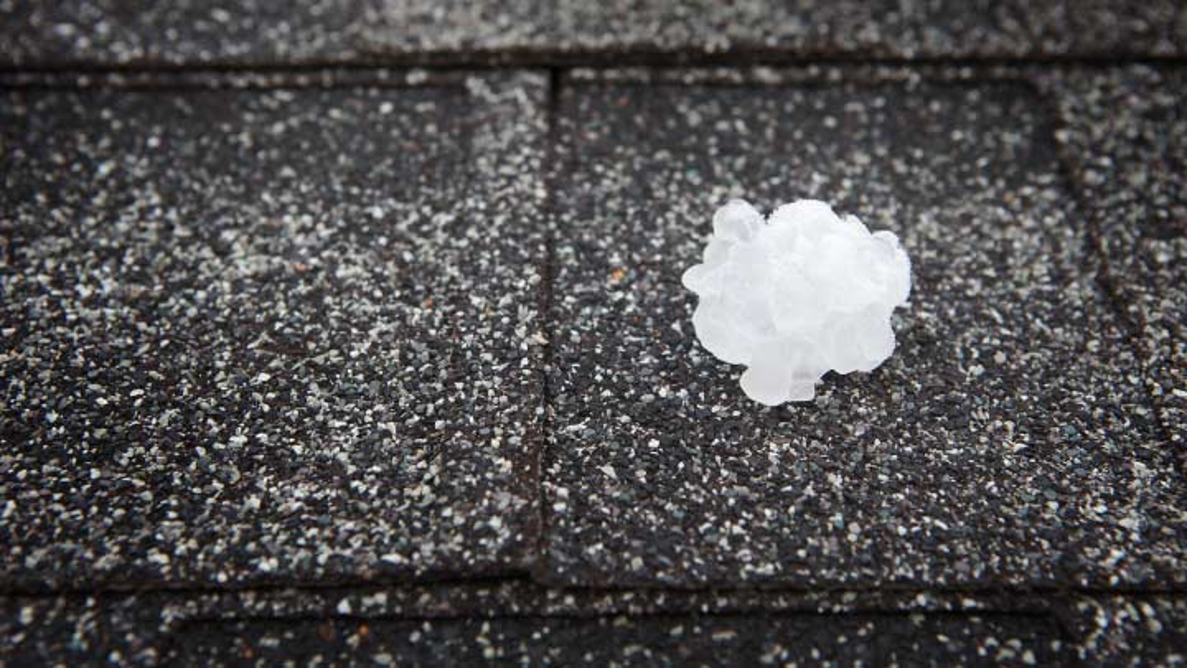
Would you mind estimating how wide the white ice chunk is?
0.052 m
